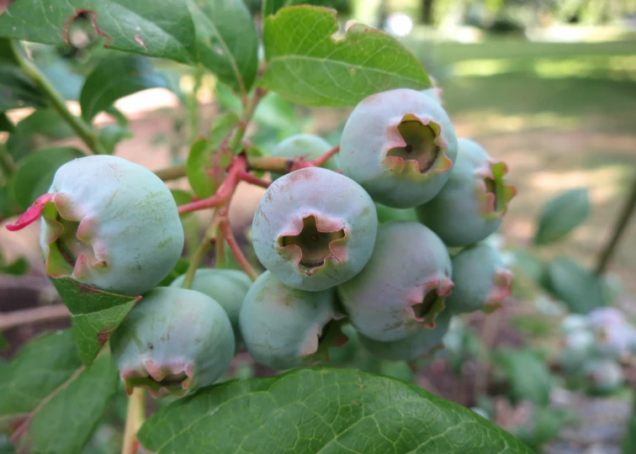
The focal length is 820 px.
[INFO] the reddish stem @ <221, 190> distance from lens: 4 inches
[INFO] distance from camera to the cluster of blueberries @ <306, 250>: 3 inches
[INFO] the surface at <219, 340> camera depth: 3 inches
